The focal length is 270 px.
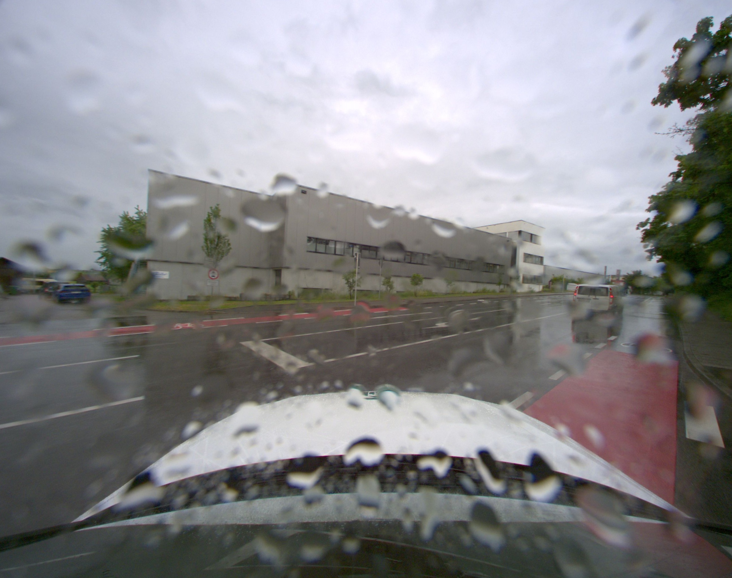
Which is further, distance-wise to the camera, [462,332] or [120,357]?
[462,332]

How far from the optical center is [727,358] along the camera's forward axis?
19.7 feet

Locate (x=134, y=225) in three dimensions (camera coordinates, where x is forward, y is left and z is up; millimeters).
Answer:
(45793, 39615, 10211)

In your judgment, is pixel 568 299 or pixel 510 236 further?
pixel 510 236

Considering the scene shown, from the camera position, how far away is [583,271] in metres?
77.9

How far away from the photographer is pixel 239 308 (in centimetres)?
1521

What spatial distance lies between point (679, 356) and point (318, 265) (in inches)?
919

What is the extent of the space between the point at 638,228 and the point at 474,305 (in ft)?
51.1

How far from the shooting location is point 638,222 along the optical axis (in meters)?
22.0

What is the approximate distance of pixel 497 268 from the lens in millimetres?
42724

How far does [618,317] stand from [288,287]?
907 inches

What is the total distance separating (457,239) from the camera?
36.9m

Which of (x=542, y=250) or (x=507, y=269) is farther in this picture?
(x=542, y=250)

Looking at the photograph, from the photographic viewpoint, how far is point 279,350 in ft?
20.6

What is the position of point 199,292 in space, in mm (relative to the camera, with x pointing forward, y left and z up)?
(25145, 15773, -444)

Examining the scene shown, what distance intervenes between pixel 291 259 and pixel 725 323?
26906 millimetres

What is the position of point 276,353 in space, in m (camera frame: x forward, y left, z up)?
(6.06, 2.10, -1.44)

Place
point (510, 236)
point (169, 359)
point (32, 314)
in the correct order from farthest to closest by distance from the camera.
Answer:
point (510, 236) > point (169, 359) > point (32, 314)

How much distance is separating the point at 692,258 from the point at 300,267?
111 feet

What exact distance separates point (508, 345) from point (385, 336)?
10.8ft

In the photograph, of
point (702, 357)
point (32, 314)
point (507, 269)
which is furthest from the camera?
point (507, 269)

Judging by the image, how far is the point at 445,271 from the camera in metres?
36.0

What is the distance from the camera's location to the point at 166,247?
23530 millimetres
